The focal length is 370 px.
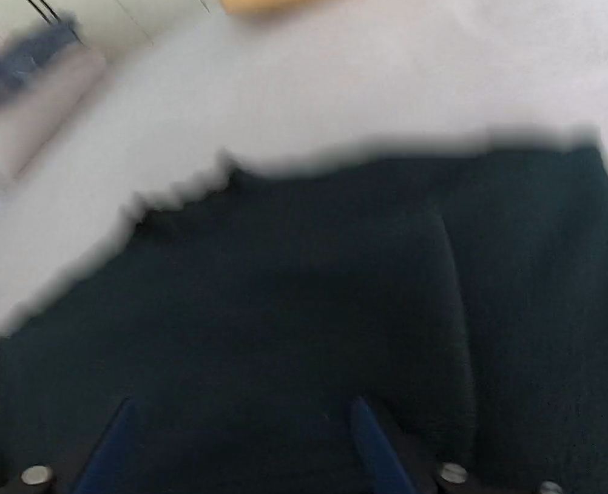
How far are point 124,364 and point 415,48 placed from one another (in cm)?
36.8

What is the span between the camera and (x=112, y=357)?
20.3 centimetres

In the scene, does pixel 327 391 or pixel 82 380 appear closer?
pixel 327 391

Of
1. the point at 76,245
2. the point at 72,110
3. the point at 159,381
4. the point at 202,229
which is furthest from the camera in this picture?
the point at 72,110

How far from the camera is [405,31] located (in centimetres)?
35.1

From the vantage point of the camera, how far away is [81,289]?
0.272 m

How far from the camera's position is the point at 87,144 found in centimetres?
65.1

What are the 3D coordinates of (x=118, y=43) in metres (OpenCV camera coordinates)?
(-1.201, -1.474, 2.099)

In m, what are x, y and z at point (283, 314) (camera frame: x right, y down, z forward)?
(-0.009, 0.031, 0.172)

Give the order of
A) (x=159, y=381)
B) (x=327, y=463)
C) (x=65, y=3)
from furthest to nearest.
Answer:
(x=65, y=3)
(x=159, y=381)
(x=327, y=463)

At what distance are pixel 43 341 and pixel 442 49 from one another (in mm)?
441

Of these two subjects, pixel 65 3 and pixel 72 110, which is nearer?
pixel 72 110

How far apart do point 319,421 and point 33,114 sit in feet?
4.373

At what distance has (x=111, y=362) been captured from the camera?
20.1 centimetres

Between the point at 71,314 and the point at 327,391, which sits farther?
the point at 71,314

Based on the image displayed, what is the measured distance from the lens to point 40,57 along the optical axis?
957 millimetres

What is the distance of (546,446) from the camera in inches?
3.47

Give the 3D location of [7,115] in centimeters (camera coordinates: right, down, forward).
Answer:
(-92.2, -47.5, 87.4)

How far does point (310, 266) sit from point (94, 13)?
2.734 meters

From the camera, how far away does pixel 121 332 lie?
21.4 centimetres

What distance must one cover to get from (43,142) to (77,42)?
1.608 feet

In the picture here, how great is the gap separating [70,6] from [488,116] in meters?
2.766

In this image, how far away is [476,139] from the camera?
0.715ft
